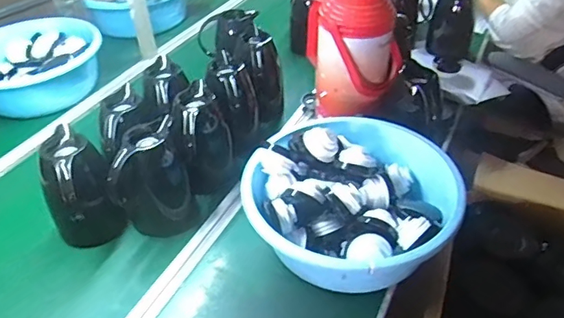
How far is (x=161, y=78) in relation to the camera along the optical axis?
1.014 m

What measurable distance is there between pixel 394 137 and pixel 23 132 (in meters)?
0.967

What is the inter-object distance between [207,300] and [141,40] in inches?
35.89

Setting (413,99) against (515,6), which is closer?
(413,99)

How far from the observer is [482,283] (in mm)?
872

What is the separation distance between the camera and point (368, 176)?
0.857 m

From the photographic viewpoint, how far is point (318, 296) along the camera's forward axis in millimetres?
791

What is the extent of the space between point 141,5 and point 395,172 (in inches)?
35.66

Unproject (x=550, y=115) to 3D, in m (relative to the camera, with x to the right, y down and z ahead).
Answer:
(0.868, -0.139, 1.541)

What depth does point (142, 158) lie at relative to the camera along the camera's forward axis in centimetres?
83.6

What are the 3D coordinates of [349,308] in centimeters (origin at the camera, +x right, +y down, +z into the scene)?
(11.1, 24.5, 78.2)

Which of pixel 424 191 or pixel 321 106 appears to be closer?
pixel 424 191

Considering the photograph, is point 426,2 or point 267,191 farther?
point 426,2

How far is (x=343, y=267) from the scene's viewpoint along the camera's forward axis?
2.300ft

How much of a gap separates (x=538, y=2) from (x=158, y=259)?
1249 mm

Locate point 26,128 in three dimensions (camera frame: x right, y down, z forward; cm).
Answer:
(-68.5, -8.1, 127.7)

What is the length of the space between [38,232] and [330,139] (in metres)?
0.603

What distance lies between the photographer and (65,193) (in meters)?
0.788

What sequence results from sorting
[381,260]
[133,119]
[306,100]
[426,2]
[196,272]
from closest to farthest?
[381,260] < [196,272] < [133,119] < [306,100] < [426,2]

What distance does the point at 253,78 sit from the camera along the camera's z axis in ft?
3.555

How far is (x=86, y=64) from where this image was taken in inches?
51.65

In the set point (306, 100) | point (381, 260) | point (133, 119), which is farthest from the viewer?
point (306, 100)

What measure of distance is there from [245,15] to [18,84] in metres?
0.605
